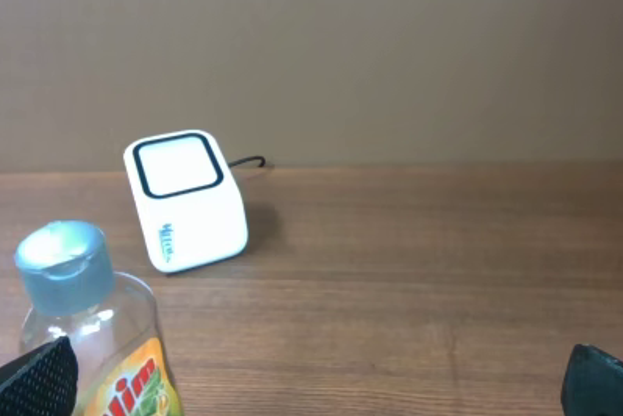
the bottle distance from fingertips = 12.8 centimeters.
